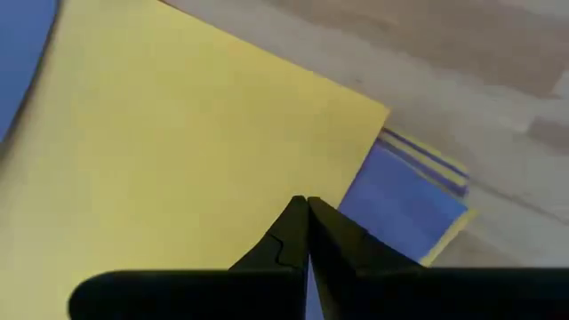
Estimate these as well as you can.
Prompt: Please estimate how far the yellow sheet at (x=180, y=129) lies ahead of the gripper tips along its pointing axis. (in centimetres) Reply in plain English.
Response: In the gripper's forward direction, the gap from the tips to the yellow sheet at (x=180, y=129) measures 6.7 cm.

Prompt: Seen from my wrist camera, is the yellow sheet at (x=180, y=129) above or below my line, and how far in centimetres? Reply in plain English.
Response: The gripper's vertical error to the yellow sheet at (x=180, y=129), expressed in its own frame, is 1.5 cm up.

Prompt: Sideways, where's the yellow sheet at (x=180, y=129) compared to the fingertips in centimetres? Reply in plain English.
Response: Measured sideways from the fingers, the position of the yellow sheet at (x=180, y=129) is 7.1 cm to the left.

